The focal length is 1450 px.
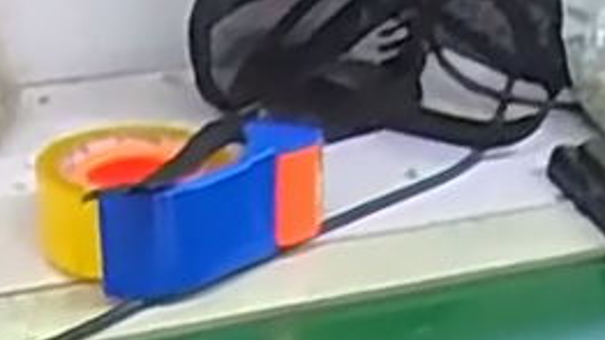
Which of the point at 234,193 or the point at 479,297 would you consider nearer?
the point at 234,193

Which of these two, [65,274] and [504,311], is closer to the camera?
[65,274]

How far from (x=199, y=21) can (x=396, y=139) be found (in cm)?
15.0

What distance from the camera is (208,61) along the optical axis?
946 millimetres

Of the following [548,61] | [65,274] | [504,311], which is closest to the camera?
[65,274]

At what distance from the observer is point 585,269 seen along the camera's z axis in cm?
87.2

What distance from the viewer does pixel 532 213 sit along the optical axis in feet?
2.92

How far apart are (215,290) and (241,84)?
0.22m

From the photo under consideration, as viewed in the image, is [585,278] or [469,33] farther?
[469,33]

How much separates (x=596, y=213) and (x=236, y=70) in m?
0.26

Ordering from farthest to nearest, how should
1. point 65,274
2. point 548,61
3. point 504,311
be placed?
1. point 548,61
2. point 504,311
3. point 65,274

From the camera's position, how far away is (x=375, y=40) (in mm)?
1050

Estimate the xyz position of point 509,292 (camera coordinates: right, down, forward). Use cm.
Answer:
(12.4, 7.4, 87.3)

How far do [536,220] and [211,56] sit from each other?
0.24 meters

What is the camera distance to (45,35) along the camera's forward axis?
2.03m

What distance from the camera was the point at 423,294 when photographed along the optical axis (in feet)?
2.83

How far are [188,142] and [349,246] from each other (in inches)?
4.41

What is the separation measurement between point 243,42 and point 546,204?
0.23 m

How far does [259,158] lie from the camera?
2.573 ft

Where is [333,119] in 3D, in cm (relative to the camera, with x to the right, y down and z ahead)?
(2.1, -3.4, 96.3)

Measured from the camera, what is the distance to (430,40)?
40.68 inches

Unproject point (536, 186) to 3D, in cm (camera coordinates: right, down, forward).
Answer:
(14.8, 1.0, 91.6)

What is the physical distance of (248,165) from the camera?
78.0 centimetres
